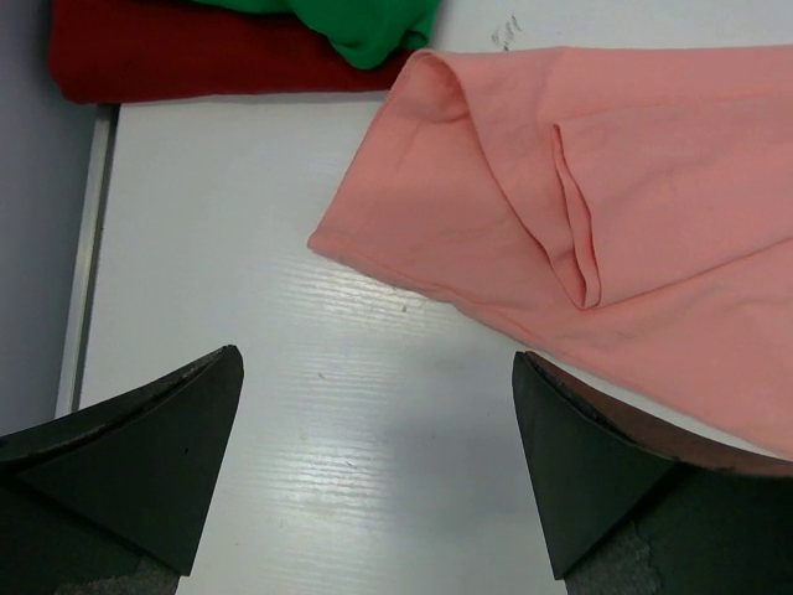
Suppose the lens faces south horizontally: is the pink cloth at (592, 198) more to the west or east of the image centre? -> West.
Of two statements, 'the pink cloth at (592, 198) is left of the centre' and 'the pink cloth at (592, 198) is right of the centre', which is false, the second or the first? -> The first.
